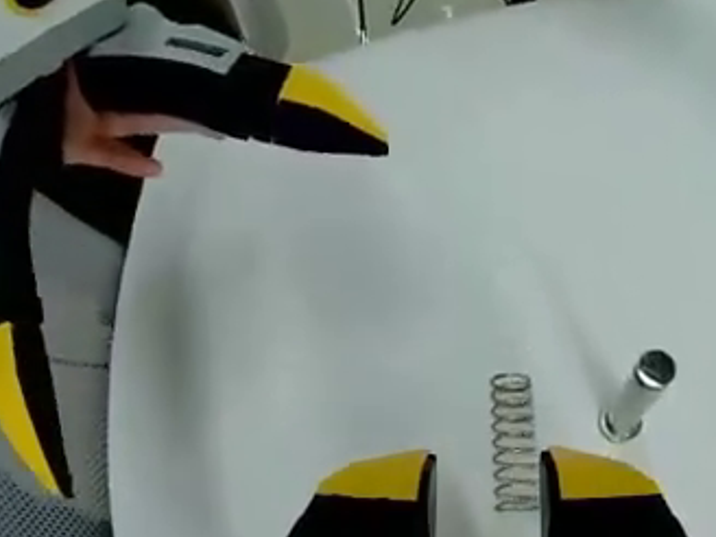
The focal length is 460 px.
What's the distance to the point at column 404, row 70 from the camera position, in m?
0.332 m.
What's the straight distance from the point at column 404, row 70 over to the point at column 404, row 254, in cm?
18.0 cm.
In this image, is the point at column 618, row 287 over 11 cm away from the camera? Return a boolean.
True
